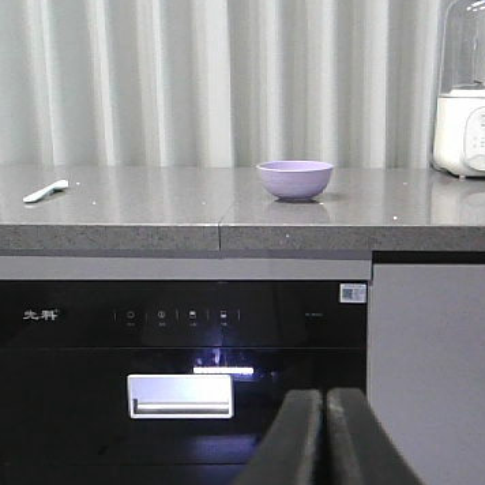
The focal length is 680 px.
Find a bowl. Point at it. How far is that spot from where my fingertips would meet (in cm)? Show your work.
Where the fingertips would meet: at (326, 439), depth ~ 12.0 cm
Bowl: at (289, 179), depth ~ 111.0 cm
Ahead = object depth - fingertip depth = 111.0 - 12.0 = 99.0 cm
Right of the fingertips ~ -5.9 cm
Down from the fingertips ~ -18.0 cm
Distance = sqrt(ahead**2 + right**2 + down**2) = sqrt(99.0**2 + (-5.9)**2 + (-18.0)**2) = 100.8 cm
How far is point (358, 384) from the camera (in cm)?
106.3
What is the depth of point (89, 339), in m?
1.038
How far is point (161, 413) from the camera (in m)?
1.075
